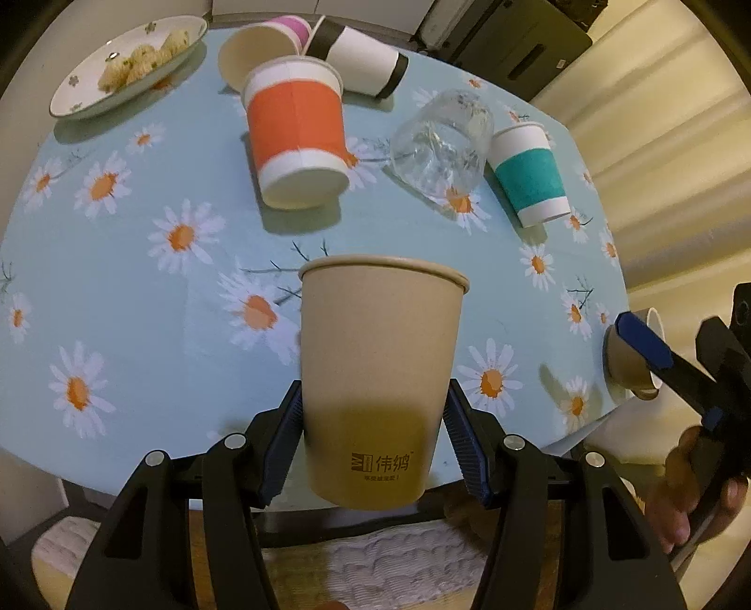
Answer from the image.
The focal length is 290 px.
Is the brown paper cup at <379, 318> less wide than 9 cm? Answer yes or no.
yes
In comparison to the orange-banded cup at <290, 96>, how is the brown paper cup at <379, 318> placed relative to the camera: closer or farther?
closer
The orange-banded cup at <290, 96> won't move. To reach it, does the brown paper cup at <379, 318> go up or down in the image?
up
